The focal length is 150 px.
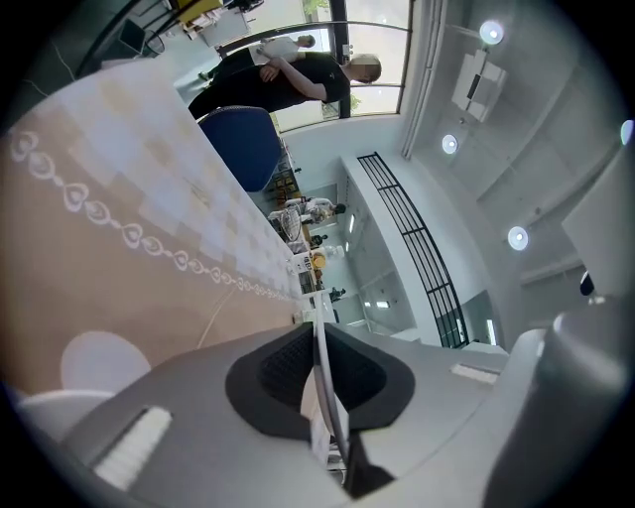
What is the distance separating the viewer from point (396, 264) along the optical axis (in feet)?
9.95

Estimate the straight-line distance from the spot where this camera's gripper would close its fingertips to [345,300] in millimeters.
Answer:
5409

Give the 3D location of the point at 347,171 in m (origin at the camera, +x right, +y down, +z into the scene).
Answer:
(0.902, -2.398, 4.186)

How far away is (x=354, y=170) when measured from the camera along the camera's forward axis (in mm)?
4079

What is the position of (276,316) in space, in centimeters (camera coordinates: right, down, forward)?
(-8.5, 13.5, 28.9)

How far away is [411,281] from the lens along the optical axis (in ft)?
9.40

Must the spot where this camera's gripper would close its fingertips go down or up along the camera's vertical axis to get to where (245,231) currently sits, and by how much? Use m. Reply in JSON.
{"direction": "up", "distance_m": 0.088}

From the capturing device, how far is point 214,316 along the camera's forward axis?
132mm

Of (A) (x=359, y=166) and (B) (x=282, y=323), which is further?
(A) (x=359, y=166)

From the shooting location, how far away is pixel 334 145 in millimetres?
3761

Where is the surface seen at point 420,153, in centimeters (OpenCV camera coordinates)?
(335.8, -319.6, 385.8)

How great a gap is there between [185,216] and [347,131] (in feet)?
15.45

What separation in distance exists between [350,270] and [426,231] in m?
2.89

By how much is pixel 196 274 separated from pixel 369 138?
516.2 centimetres

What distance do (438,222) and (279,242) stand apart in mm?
4291

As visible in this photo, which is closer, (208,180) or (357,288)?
(208,180)

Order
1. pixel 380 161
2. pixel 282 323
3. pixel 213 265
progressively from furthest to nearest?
1. pixel 380 161
2. pixel 282 323
3. pixel 213 265

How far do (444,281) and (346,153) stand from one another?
4384 mm

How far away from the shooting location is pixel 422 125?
3.03m

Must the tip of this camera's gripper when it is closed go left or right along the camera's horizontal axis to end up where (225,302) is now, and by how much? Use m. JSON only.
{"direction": "left", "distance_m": 0.117}

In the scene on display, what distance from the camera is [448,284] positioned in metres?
2.77

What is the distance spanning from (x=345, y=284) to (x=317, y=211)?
3.58 meters

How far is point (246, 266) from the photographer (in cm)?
23.1

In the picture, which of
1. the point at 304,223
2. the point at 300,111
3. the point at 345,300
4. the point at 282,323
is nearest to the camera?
the point at 282,323

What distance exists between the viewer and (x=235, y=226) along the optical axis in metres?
0.23

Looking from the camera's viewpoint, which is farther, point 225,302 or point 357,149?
point 357,149

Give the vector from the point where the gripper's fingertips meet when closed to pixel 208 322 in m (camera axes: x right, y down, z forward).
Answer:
(-0.115, 0.018, 0.010)
